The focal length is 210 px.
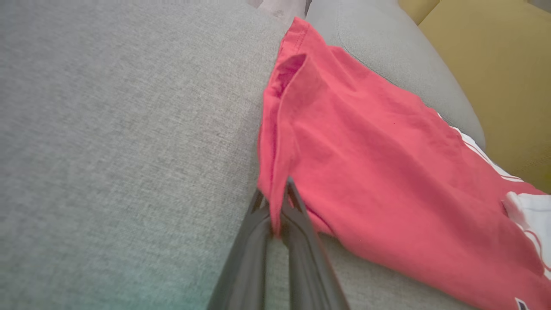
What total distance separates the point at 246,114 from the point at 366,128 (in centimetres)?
9.2

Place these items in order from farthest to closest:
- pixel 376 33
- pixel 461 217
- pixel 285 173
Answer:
1. pixel 376 33
2. pixel 461 217
3. pixel 285 173

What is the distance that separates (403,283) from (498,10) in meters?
1.245

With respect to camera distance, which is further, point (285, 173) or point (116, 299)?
point (285, 173)

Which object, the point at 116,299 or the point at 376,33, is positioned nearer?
the point at 116,299

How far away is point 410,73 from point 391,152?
17.81 inches

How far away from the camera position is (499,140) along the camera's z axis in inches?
23.41

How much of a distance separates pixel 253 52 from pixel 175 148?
11.9 centimetres

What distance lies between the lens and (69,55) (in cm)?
10.6

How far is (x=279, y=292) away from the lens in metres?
0.093

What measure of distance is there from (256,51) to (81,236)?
0.174 meters

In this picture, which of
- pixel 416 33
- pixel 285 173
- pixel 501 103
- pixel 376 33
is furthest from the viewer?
pixel 416 33

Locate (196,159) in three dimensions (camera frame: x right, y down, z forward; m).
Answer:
(-0.040, -0.003, 0.106)

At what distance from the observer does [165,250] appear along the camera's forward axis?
0.083 metres

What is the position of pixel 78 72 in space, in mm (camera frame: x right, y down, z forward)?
(-102, -48, 104)

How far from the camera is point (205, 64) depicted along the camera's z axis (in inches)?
5.71

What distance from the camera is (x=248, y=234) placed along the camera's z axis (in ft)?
0.230

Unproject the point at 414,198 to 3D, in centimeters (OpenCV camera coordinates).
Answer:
(10.5, 2.6, 15.6)

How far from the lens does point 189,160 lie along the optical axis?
105mm

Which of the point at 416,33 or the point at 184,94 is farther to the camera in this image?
the point at 416,33

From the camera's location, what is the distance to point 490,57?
72.4 centimetres

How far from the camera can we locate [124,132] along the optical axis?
98 mm

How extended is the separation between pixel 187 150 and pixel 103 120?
40mm
